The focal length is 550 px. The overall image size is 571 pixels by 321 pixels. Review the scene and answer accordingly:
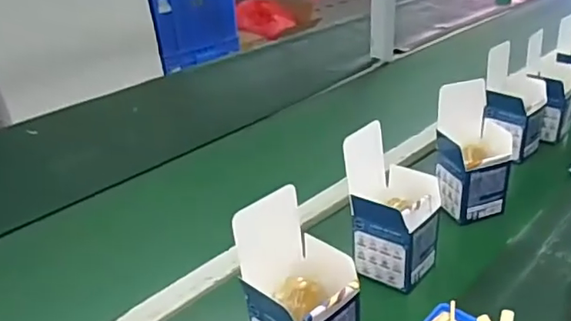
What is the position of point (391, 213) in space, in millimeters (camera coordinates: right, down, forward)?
(123, 61, 620)

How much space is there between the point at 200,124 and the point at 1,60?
1.283 m

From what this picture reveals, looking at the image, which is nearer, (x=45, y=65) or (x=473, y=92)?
(x=473, y=92)

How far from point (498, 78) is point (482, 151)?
0.215 meters

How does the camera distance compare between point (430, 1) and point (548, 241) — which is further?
point (430, 1)

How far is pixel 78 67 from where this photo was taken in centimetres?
243.3

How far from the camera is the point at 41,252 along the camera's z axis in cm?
82.9

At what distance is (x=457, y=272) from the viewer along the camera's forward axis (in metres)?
0.797

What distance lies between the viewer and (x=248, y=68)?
1365 millimetres

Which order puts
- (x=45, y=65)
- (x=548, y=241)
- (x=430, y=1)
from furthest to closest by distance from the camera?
(x=45, y=65) > (x=430, y=1) > (x=548, y=241)

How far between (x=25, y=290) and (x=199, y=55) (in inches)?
76.51

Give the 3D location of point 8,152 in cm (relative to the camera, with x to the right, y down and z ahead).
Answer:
(-44.9, -0.5, 104.4)

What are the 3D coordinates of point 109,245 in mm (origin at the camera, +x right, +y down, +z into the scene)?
(-245, 127, 852)

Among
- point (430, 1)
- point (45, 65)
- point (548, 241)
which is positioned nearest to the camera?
point (548, 241)

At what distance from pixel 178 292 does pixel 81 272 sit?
21.4 cm

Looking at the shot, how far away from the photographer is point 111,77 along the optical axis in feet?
8.272

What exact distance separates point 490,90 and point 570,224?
0.919 ft

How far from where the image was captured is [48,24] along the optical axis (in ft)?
7.592

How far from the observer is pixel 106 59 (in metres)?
2.492

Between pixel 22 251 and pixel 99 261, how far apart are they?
0.094 metres

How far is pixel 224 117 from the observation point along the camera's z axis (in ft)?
4.364

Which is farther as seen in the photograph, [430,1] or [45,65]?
[45,65]

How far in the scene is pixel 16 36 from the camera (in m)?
2.257
